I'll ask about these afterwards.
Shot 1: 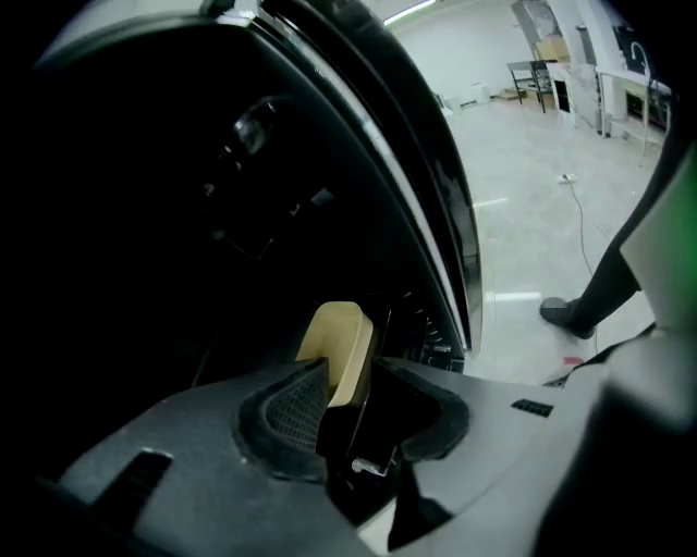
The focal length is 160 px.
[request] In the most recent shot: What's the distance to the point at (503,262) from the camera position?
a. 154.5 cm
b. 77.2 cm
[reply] b
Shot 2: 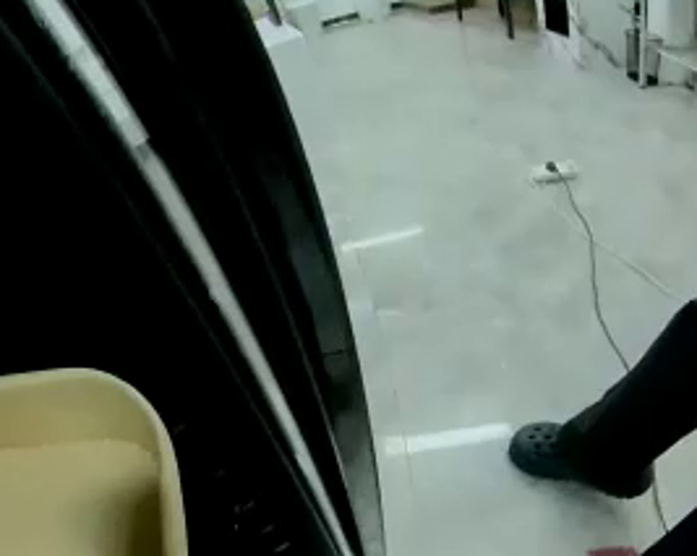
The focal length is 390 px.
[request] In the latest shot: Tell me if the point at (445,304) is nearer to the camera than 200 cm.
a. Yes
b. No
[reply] a
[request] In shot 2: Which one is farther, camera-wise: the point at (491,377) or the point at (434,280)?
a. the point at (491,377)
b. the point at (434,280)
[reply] b
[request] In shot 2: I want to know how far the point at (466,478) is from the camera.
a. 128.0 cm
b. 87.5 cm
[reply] b
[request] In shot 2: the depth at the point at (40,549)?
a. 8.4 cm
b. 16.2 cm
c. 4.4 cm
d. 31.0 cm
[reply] a
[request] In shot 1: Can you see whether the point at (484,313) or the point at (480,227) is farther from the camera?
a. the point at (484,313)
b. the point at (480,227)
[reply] b
